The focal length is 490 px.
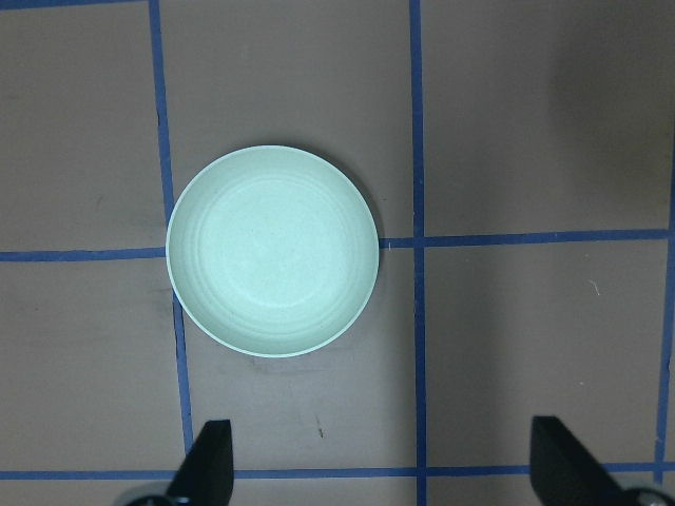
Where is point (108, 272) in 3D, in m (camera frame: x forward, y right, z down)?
(0.491, -0.235, 0.020)

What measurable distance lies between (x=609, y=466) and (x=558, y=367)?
12.1cm

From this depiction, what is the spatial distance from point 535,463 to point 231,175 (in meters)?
0.381

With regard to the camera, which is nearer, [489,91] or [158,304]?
[489,91]

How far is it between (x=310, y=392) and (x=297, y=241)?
0.157 metres

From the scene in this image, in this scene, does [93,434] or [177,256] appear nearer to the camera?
[177,256]

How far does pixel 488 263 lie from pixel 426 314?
79mm

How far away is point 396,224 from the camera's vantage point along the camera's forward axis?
0.474m

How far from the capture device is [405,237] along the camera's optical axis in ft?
1.560

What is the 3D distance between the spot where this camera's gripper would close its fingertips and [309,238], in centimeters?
32.5

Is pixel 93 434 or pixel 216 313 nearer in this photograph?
pixel 216 313

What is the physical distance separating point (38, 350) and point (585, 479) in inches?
21.33

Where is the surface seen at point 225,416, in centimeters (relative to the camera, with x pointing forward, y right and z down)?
(50.8, -12.2, 17.2)

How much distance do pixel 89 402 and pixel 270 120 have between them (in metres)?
0.348

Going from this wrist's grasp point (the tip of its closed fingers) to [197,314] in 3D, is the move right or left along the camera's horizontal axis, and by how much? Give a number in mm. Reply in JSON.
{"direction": "left", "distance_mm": 151}

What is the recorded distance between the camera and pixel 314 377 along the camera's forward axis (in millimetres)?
498

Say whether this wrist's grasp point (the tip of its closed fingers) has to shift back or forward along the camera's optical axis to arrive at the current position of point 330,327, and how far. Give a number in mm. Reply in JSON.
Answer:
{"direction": "forward", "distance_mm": 316}

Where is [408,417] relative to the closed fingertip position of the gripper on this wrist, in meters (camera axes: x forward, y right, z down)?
(0.340, 0.057, 0.112)

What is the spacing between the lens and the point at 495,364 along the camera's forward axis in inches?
19.29

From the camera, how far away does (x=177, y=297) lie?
0.492 m

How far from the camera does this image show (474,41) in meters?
0.449

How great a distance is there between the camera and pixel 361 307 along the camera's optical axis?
0.461 m

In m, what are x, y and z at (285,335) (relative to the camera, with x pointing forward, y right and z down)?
(0.483, -0.056, 0.083)

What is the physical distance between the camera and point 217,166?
1.468 ft

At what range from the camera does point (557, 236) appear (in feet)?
1.542
